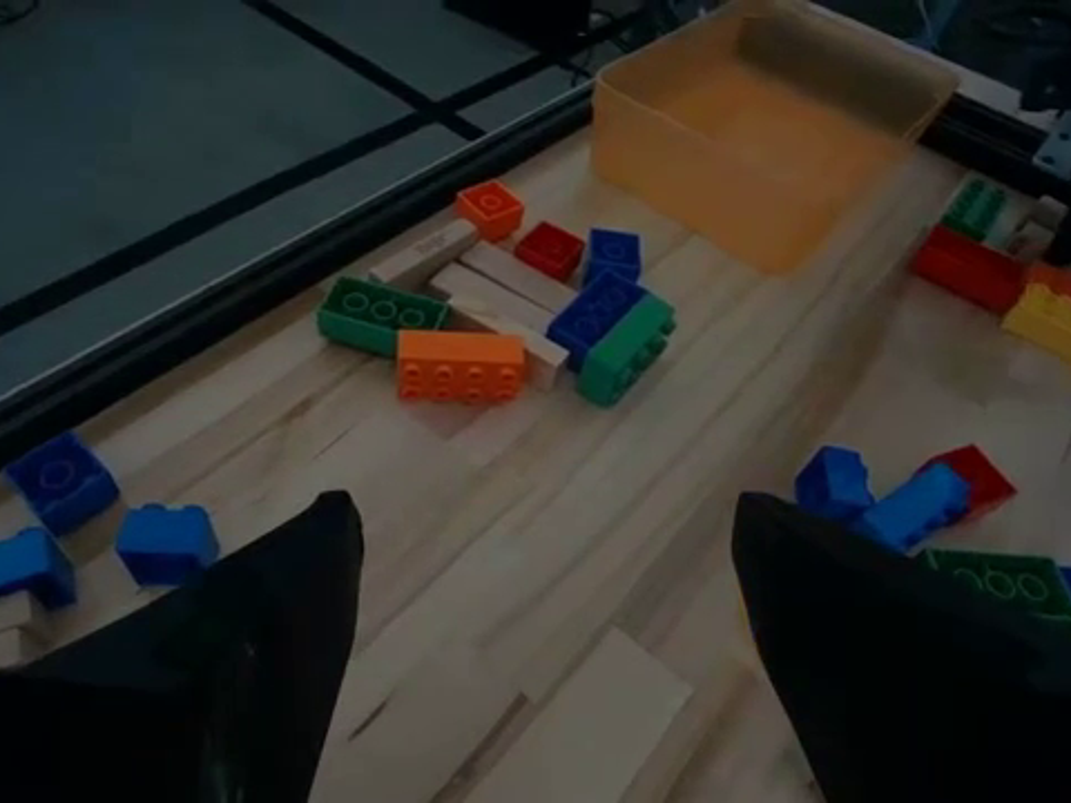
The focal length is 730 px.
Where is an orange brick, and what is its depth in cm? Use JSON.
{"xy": [460, 366], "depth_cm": 36.6}
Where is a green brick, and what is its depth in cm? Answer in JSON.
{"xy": [367, 311], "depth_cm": 39.4}
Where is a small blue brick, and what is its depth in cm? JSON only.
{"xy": [14, 565], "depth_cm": 27.4}
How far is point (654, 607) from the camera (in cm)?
32.7
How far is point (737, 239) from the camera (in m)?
0.481
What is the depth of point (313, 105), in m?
2.060
